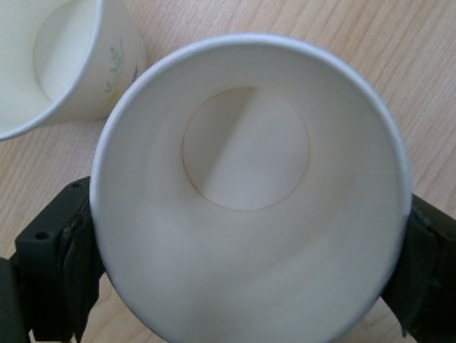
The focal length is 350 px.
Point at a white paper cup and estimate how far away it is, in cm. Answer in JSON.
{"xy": [252, 189], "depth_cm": 14.4}
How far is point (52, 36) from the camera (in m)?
0.163
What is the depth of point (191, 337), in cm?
8.2
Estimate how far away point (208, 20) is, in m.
0.154
